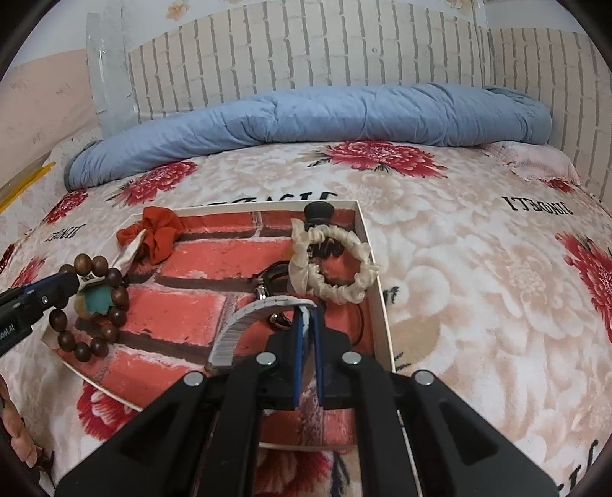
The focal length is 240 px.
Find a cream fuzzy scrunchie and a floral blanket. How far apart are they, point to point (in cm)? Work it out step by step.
Cream fuzzy scrunchie: pixel (306, 278), depth ≈ 18.0 cm
Floral blanket: pixel (496, 271), depth ≈ 19.0 cm
Offset in the image plane ≈ 20.1 cm
Depth offset = 19.0 − 18.0 = 1.0 cm
Straight-line distance = √(offset in the image plane² + depth offset²) = √(20.1² + 1.0²) = 20.1 cm
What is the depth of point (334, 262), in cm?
22.9
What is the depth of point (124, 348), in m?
0.153
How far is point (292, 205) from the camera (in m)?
0.271
